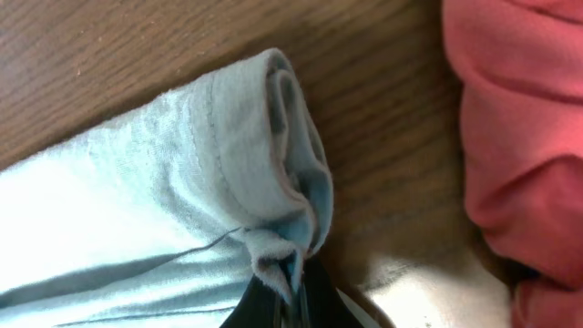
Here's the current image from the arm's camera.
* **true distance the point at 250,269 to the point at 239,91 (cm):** 6
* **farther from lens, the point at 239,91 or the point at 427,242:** point at 427,242
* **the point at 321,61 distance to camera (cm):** 9
